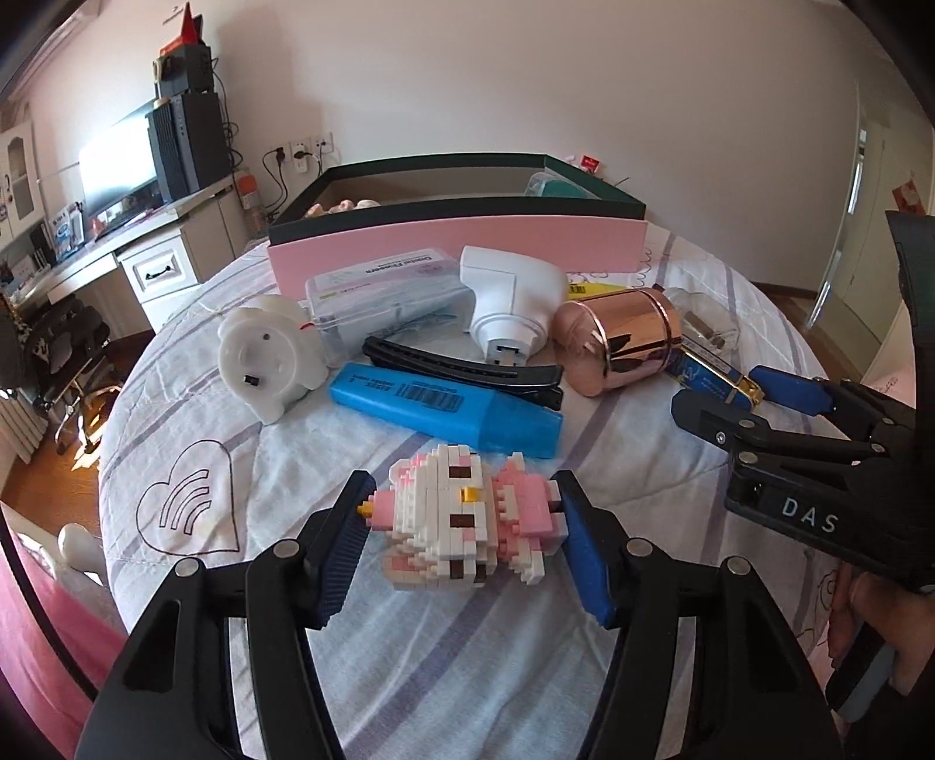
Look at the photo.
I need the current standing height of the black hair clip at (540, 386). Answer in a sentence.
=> The black hair clip at (540, 386) stands 0.020 metres high.
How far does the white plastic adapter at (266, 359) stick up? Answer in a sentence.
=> In this pose, the height of the white plastic adapter at (266, 359) is 0.045 metres.
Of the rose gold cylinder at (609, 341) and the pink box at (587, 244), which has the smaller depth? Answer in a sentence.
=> Of the rose gold cylinder at (609, 341) and the pink box at (587, 244), the shallower in depth is the rose gold cylinder.
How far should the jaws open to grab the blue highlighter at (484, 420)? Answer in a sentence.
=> Side to side, the width of the blue highlighter at (484, 420) is about 0.024 metres.
